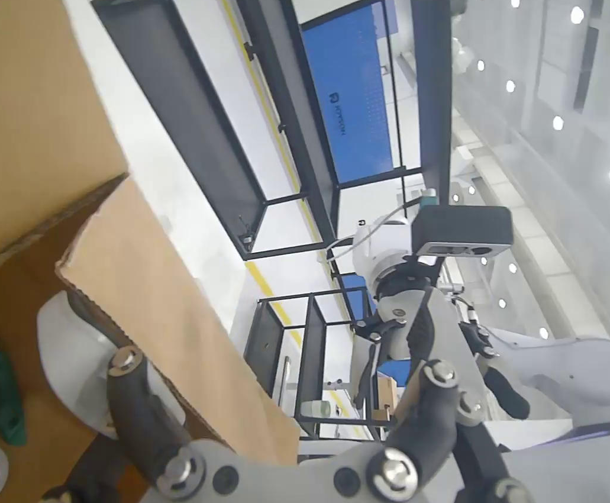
Please compute the straight-line distance between the spot at [172, 111] and the spot at [319, 22]. I need it in metres. No need to be exact.
Answer:
2.1m
Who is nearer to the camera, the spot at [172, 111] or the spot at [282, 318]?
Answer:
The spot at [172, 111] is the nearer one.
Who's closer to the camera, the spot at [375, 61] or the spot at [546, 474]?
Answer:
The spot at [546, 474], I think.
How far off is the spot at [400, 277] from whoever took this picture? I need it in metres. No need to be exact.
Answer:
Looks like 0.3m.
